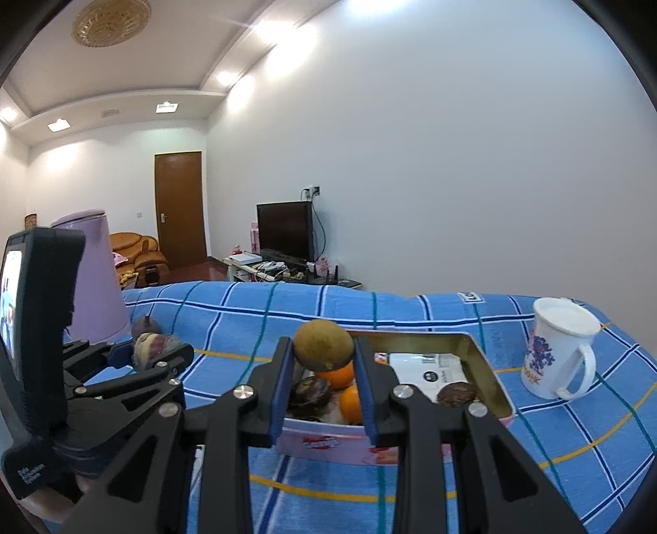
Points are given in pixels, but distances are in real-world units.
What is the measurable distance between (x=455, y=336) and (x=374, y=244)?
4.251 ft

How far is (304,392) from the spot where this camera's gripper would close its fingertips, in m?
0.110

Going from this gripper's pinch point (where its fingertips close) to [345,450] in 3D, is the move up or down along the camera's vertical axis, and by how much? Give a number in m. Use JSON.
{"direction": "down", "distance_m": 0.088}

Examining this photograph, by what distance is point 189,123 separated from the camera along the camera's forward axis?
349.9 centimetres

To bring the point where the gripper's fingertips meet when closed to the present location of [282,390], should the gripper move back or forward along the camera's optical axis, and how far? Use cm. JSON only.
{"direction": "back", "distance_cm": 4.7}

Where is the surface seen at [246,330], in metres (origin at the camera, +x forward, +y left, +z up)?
(0.348, 0.106, -0.070)

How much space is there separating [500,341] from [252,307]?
0.367m

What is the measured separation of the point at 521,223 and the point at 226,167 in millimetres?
3467

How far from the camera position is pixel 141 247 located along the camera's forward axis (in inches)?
121.39

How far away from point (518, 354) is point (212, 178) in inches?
174.24

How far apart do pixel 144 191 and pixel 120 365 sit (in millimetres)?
4570

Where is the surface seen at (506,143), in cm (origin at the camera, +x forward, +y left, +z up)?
(76.5, -83.4, 61.9)

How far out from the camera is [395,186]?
1312mm

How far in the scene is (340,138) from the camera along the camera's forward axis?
1.521 metres

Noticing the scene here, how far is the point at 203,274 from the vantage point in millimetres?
3702

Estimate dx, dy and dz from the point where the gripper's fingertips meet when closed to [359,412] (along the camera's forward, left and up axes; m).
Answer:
(0.065, -0.033, -0.076)

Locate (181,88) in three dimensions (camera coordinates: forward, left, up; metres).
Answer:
(2.414, 2.020, 2.807)

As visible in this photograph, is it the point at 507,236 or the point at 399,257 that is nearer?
the point at 507,236

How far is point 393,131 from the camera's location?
47.78 inches

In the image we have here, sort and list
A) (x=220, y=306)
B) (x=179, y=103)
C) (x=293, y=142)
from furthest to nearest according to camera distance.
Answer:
(x=179, y=103) > (x=293, y=142) > (x=220, y=306)

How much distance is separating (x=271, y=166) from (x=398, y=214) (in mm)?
1478

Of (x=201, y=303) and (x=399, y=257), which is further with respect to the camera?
(x=399, y=257)

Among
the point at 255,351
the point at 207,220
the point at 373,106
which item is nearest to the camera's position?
the point at 255,351

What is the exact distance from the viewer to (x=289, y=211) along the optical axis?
1904 mm

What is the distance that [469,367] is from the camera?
24.9cm

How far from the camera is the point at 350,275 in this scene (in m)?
1.739

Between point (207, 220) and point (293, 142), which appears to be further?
point (207, 220)
